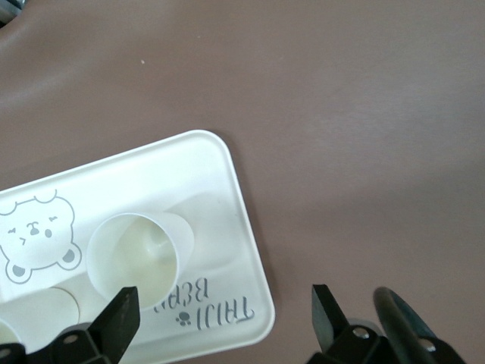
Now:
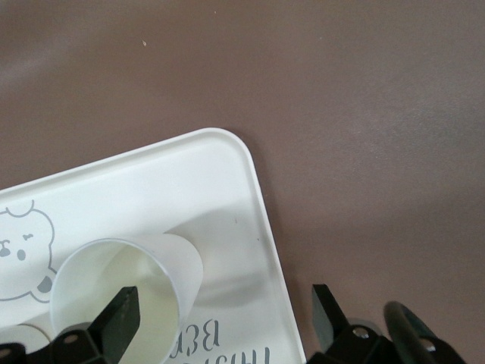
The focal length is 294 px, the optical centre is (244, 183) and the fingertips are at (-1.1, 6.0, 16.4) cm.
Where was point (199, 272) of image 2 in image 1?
[191, 241]
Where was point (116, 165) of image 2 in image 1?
[123, 160]
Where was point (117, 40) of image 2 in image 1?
[120, 59]
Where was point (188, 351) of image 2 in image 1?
[184, 302]
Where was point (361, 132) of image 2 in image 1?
[313, 131]
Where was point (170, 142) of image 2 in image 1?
[165, 141]
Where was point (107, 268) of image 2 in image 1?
[122, 238]
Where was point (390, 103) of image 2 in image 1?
[334, 108]
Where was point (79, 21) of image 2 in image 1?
[88, 44]
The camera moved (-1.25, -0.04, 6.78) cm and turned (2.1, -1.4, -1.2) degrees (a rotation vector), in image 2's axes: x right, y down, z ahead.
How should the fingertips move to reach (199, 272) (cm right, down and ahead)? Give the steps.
Same point in image 1: (191, 241)
Lens distortion: small
Without the rotation = (191, 241) rotated by (-2.1, 1.4, 1.2) degrees = (197, 251)
Shift in y = 251 - 272 = -21 px
Pixels from centre = 251 - 183 = 68 px
Depth = (focal length · move down - pixels from centre · move ahead) / shift = (294 · (-0.04) - 68 · 6.78) / (-21) = (-11.76 - 461.04) / (-21) = -472.8 / (-21) = 22.5 cm
Right of the camera = (x - centre x) · depth / focal length = (199 - 244) · 22.5 / 294 = -3.4 cm
Down from the camera = (y - centre y) · depth / focal length = (272 - 183) · 22.5 / 294 = 6.8 cm
Offset = (right, down, depth) - fingertips = (-3.4, 6.8, 22.5) - (-1.1, 6.0, 16.4) = (-2.3, 0.8, 6.1) cm
Between the fingers? no
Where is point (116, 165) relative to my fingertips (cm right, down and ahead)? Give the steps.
Same point in image 1: (123, 160)
Lens distortion: small
Without the rotation = (123, 160) rotated by (-2.1, 1.4, 1.2) degrees = (132, 169)
Shift in x = 132 - 116 = 16 px
Pixels from centre = 132 - 244 = -112 px
Depth = (focal length · move right - pixels from centre · move ahead) / shift = (294 · (-1.25) - (-112) · 6.78) / 16 = (-367.5 - (-759.36)) / 16 = 391.86 / 16 = 24.5 cm
Right of the camera = (x - centre x) · depth / focal length = (116 - 244) · 24.5 / 294 = -10.7 cm
Down from the camera = (y - centre y) · depth / focal length = (165 - 183) · 24.5 / 294 = -1.5 cm
Offset = (right, down, depth) - fingertips = (-10.7, -1.5, 24.5) - (-1.1, 6.0, 16.4) = (-9.6, -7.5, 8.1) cm
Between the fingers? no
